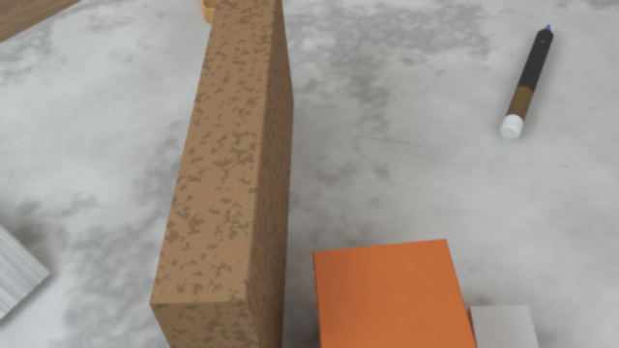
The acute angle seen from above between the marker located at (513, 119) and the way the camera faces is 30°.
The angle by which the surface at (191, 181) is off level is 0°.
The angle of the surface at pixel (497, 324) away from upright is 90°.
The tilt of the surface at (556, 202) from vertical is 90°.
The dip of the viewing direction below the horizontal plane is 46°.
